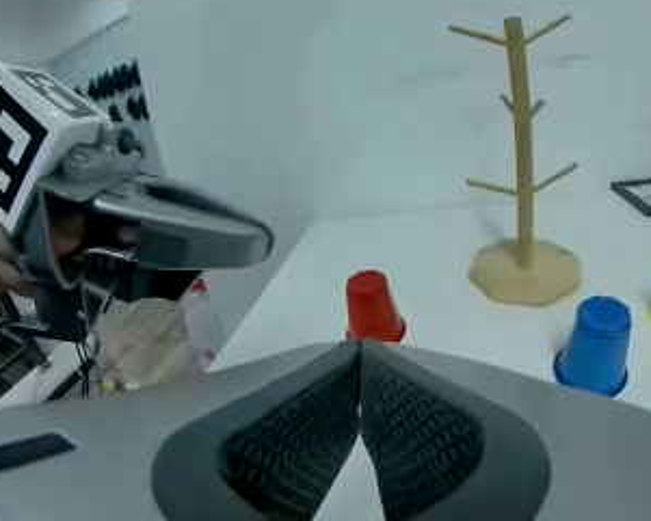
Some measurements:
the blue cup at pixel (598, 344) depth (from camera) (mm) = 225
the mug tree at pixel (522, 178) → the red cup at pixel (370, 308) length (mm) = 248
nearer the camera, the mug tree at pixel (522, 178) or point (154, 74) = mug tree at pixel (522, 178)
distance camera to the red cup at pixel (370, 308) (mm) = 364
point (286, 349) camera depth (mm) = 421
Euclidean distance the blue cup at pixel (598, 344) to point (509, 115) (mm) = 498
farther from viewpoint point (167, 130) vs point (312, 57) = point (167, 130)
